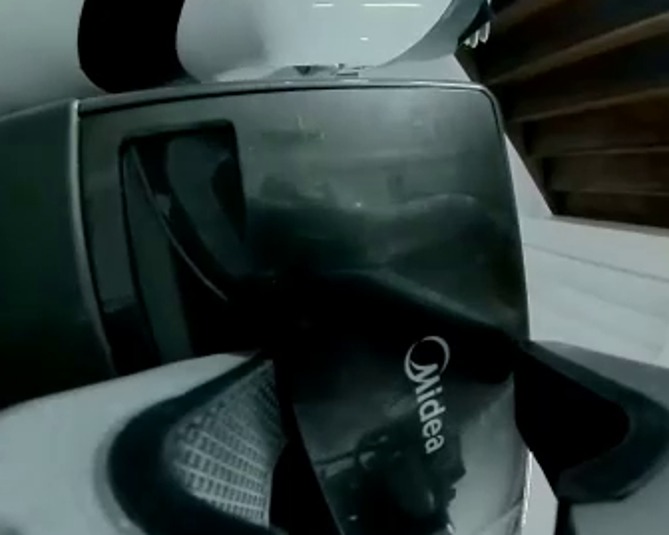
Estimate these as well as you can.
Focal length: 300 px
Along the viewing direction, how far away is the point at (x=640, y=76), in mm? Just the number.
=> 618
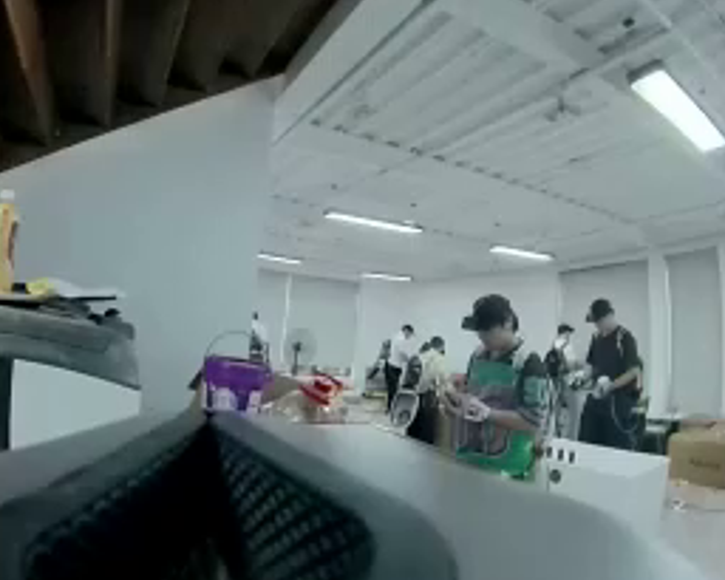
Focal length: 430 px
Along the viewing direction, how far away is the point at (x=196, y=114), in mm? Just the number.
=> 1915
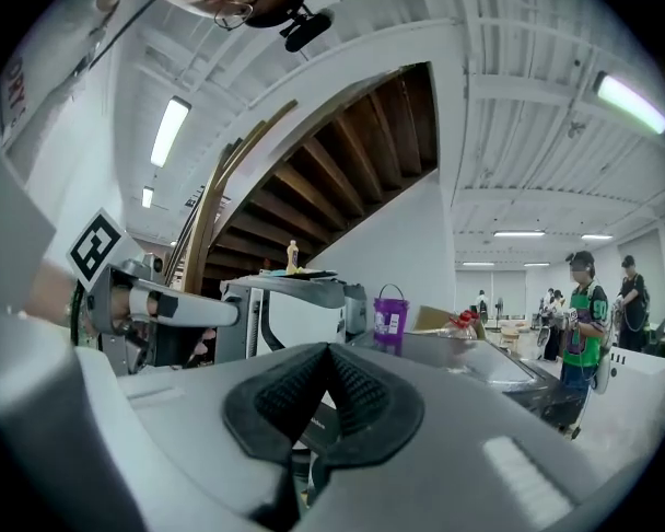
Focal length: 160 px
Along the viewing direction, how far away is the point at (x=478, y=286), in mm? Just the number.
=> 4497
